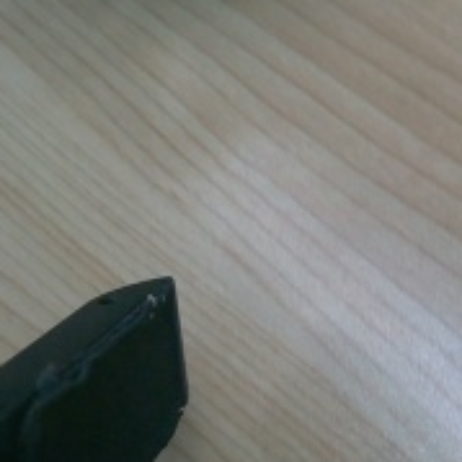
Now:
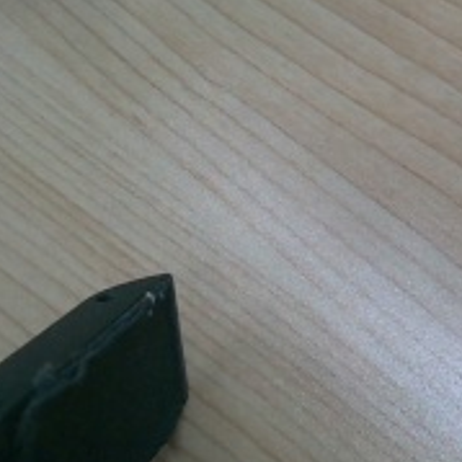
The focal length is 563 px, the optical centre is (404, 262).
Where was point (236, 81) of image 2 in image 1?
[265, 160]
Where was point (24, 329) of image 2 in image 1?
hidden
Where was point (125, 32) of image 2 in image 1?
[163, 109]
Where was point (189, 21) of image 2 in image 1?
[223, 100]
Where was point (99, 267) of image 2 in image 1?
hidden
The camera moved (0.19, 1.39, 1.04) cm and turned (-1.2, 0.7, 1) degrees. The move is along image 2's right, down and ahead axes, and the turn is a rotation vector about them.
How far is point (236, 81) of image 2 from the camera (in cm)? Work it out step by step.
Match in image 1: (265, 160)
Lens distortion: small
With the camera's turn undone = (265, 160) rotated by (1.2, -0.7, -1) degrees = (255, 150)
Disparity in y = 150 - 81 = 69 px
Pixels from centre = 150 - 262 = -112 px
Depth = (focal length * move down - pixels from centre * move ahead) / disparity = (563 * 1.39 - (-112) * 1.04) / 69 = (782.57 - (-116.48)) / 69 = 899.05 / 69 = 13.0 cm
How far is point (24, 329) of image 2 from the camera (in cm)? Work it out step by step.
Match in image 1: hidden, so can't triangulate
Estimated depth ~ 10.3 cm
